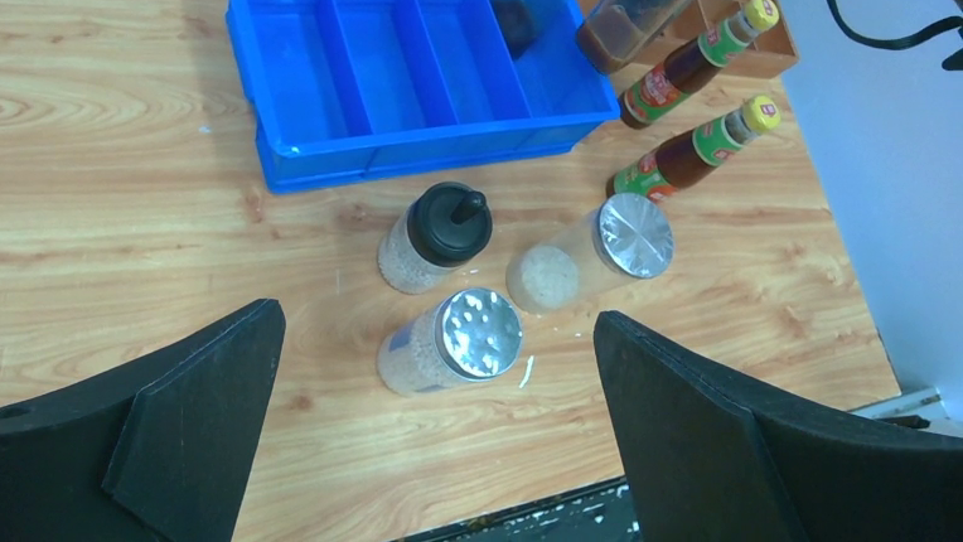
Determine whether the shaker at pixel x=456, y=348 is narrower than 9 centimetres. (Y/N) Y
Does the shaker at pixel x=456, y=348 or the blue bin sit farther from the camera? The blue bin sits farther back.
